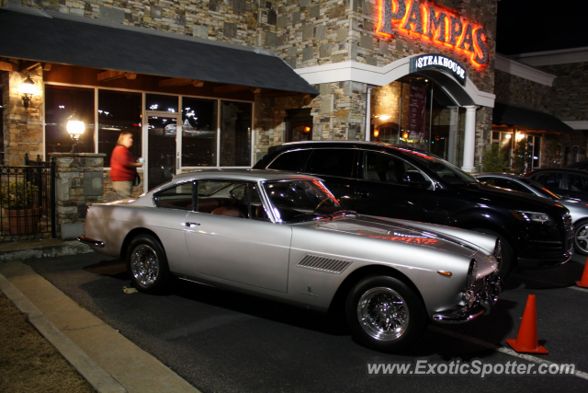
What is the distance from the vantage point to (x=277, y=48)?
15531 mm

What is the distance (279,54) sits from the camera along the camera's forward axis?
1549cm

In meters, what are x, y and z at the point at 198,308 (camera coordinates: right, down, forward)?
(-1.09, 1.28, 5.51)

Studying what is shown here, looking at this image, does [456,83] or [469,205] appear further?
[456,83]

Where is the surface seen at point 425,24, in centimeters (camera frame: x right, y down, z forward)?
(423, -551, 1548)

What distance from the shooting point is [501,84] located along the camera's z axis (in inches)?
903

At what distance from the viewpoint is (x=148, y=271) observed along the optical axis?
5.92 metres

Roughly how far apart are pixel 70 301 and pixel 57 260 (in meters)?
2.36

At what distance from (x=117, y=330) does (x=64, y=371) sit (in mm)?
979

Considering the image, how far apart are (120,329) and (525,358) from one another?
3879mm

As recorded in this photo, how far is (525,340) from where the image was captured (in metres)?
4.49

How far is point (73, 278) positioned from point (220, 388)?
383 centimetres

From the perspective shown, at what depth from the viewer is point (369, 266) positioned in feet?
14.4

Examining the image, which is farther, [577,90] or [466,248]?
[577,90]

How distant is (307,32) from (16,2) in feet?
24.8

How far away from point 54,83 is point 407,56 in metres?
10.0

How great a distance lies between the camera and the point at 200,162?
14133 millimetres

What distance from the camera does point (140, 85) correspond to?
12766 mm

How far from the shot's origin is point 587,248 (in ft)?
30.5

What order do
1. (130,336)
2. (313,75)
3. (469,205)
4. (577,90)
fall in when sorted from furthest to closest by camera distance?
1. (577,90)
2. (313,75)
3. (469,205)
4. (130,336)

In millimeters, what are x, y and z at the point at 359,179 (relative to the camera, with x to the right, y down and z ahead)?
(1038, -276, 7629)

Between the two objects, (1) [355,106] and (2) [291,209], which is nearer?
(2) [291,209]

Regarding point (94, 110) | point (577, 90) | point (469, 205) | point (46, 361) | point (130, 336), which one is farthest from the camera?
point (577, 90)
